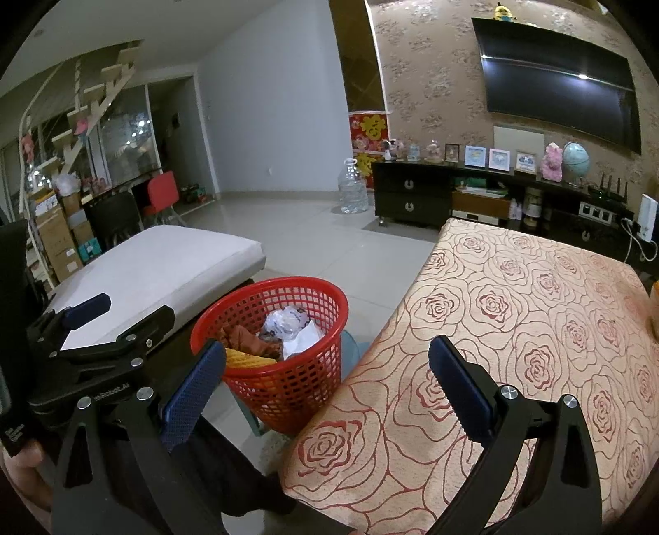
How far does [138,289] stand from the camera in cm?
49.3

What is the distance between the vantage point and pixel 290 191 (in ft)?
8.674

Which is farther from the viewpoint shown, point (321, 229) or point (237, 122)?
point (237, 122)

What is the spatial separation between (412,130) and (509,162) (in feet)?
2.667

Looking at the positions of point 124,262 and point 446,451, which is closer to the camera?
point 446,451

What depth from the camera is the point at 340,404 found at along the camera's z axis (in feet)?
0.856

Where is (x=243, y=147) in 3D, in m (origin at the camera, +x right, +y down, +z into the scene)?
(-1.031, -1.518, 2.731)

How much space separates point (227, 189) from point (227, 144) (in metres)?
0.685

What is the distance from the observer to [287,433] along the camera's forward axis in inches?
12.87

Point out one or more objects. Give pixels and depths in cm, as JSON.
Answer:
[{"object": "rose-patterned cloth", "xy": [536, 329], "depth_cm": 28.7}]

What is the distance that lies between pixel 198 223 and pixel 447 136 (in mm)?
2623

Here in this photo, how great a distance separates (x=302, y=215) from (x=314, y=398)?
1927mm

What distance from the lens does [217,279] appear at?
56.8 cm

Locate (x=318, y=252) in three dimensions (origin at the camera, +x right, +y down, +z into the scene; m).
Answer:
(-0.050, -0.107, 1.489)

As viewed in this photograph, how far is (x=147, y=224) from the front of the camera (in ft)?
6.744

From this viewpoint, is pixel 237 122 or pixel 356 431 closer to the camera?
pixel 356 431

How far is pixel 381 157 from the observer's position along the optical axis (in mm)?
1837

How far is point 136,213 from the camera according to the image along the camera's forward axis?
5.802ft
